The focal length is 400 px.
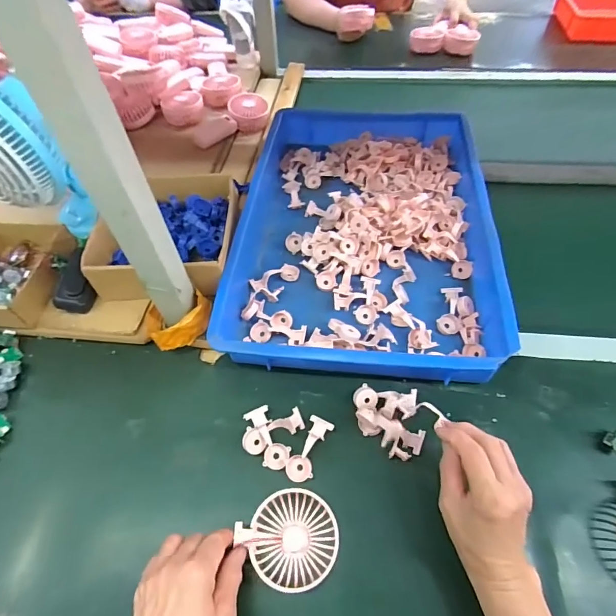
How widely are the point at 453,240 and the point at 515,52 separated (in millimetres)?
1016

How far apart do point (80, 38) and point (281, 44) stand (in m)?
1.189

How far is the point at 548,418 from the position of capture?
45.1 centimetres

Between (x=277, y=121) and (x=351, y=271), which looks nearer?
(x=351, y=271)

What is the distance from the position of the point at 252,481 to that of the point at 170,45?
3.396 feet

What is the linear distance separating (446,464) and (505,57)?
134.1 cm

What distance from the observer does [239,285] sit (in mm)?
591

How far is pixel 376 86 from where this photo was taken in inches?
39.37

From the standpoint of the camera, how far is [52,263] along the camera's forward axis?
57.7 centimetres

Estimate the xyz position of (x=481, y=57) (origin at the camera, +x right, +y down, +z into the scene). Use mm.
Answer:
(539, -779, 1235)

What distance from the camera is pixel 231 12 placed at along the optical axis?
875 mm

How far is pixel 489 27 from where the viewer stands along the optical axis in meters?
1.191

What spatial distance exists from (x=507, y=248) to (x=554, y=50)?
751 millimetres

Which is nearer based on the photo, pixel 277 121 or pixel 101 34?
pixel 277 121

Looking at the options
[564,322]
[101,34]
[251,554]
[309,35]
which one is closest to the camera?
[251,554]

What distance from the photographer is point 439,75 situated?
0.969 meters

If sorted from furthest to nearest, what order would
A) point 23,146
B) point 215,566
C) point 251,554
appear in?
1. point 23,146
2. point 251,554
3. point 215,566

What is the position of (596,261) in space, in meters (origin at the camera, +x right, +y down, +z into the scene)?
(0.953, -0.155, 1.318)

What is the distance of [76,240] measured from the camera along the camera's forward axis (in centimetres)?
61.2

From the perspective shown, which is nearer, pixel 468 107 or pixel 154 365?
pixel 154 365

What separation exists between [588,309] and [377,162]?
1.167 meters

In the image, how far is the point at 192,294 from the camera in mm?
533

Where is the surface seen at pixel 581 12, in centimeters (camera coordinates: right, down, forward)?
(70.5, -76.2, 102.7)
